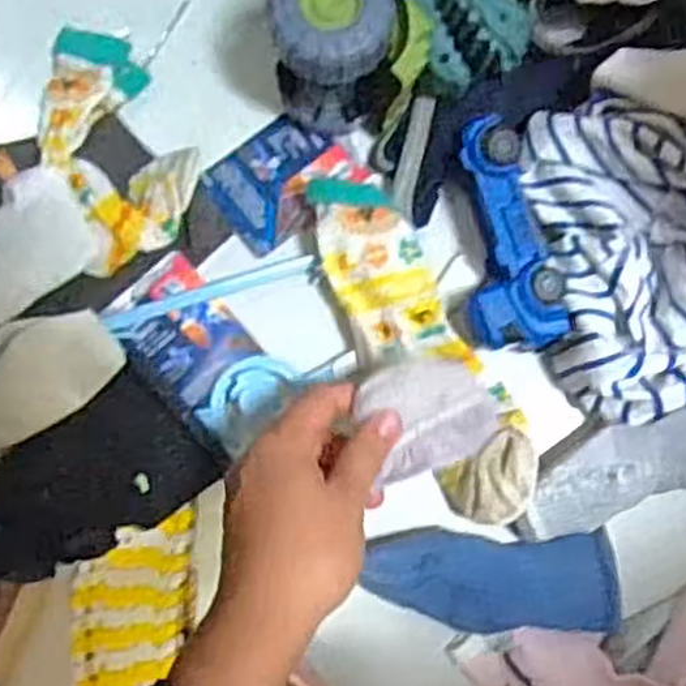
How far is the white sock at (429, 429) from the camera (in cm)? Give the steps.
Edges: (353, 420), (475, 374)
Physical size ≈ 6.6 cm
Apparent size = sqrt((475 - 353)^2 + (420 - 374)^2) = 130 px
Focal length ≈ 920 px
Depth = focal length * physical size / apparent size = 920 * 6.6 / 130 = 46.7 cm
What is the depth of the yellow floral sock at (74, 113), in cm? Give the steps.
Edges: (62, 28), (157, 251)
Physical size ≈ 13.2 cm
Apparent size = sqrt((157 - 62)^2 + (251 - 28)^2) = 242 px
Depth = focal length * physical size / apparent size = 920 * 13.2 / 242 = 50.2 cm
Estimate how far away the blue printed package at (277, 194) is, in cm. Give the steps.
Edges: (225, 225), (350, 136)
Physical size ≈ 8.7 cm
Apparent size = sqrt((350 - 225)^2 + (225 - 136)^2) = 153 px
Depth = focal length * physical size / apparent size = 920 * 8.7 / 153 = 52.3 cm
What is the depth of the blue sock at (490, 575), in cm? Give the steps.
Edges: (360, 578), (620, 583)
Physical size ≈ 14.7 cm
Apparent size = sqrt((620 - 360)^2 + (583 - 578)^2) = 260 px
Depth = focal length * physical size / apparent size = 920 * 14.7 / 260 = 52.0 cm
